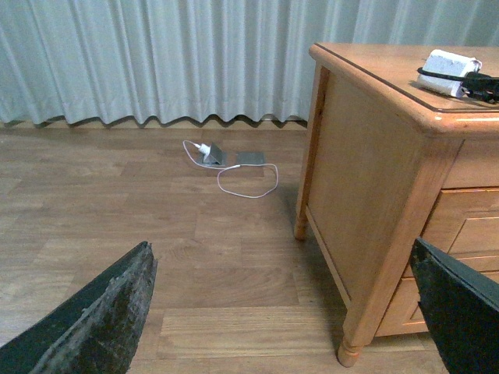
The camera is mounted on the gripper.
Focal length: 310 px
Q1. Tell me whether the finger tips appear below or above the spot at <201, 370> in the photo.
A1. Above.

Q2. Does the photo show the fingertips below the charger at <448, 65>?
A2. Yes.

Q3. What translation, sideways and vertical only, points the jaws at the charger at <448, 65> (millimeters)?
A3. 200 mm right / 22 mm up.

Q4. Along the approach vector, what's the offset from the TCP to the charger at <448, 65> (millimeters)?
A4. 267 mm.

